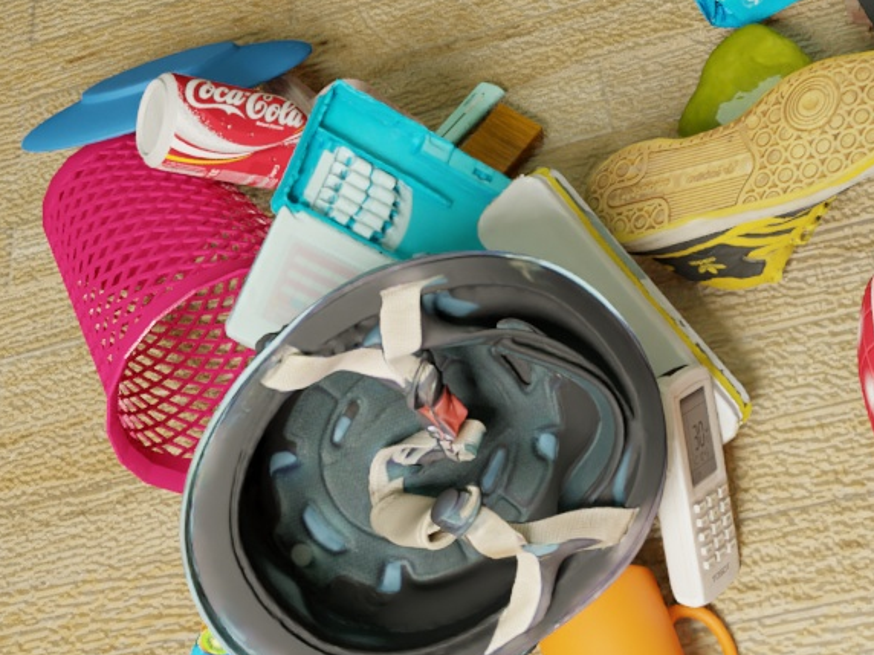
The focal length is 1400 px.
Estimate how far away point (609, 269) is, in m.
0.850
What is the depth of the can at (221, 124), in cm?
94.3
